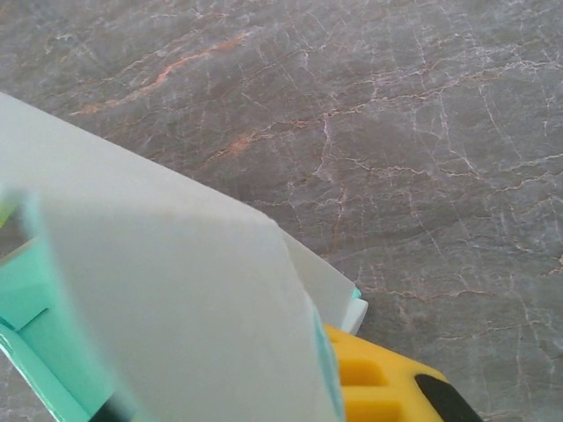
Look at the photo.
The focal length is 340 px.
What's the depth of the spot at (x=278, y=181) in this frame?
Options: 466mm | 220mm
220mm
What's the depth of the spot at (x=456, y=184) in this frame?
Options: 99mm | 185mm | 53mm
185mm
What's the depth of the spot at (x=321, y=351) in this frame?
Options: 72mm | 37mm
72mm
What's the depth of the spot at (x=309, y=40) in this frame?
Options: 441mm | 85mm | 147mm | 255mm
255mm
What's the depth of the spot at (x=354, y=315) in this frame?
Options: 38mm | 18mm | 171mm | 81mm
171mm
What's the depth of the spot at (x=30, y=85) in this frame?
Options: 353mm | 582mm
353mm
